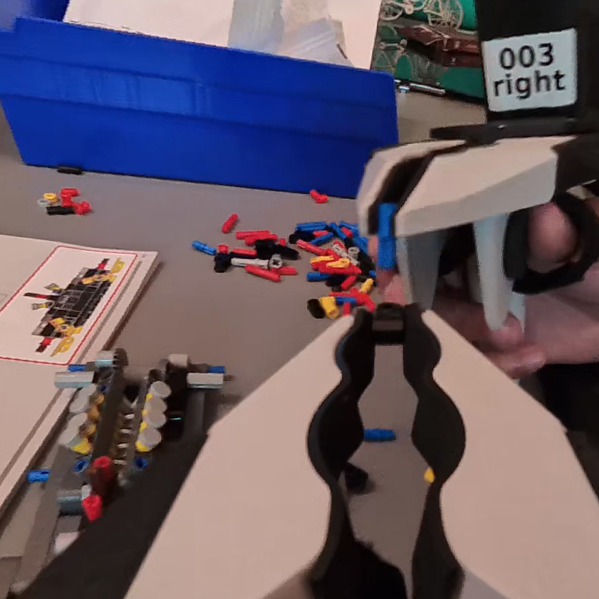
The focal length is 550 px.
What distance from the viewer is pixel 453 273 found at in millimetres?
224

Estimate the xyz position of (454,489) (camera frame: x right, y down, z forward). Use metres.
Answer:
(0.024, 0.029, 0.078)

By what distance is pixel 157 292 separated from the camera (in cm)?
35.5

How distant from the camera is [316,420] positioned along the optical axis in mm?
97

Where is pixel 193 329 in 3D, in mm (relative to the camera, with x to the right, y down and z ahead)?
(-56, 22, 326)

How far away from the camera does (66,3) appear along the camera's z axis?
58.7 centimetres

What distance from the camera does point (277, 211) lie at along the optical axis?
45.8 cm

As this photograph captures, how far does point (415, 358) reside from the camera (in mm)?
129

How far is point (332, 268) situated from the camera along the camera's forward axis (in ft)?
1.24

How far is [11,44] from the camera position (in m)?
0.43

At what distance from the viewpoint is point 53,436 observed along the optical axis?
0.849 ft

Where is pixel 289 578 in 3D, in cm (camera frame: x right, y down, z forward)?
(-0.1, 3.6, 6.7)
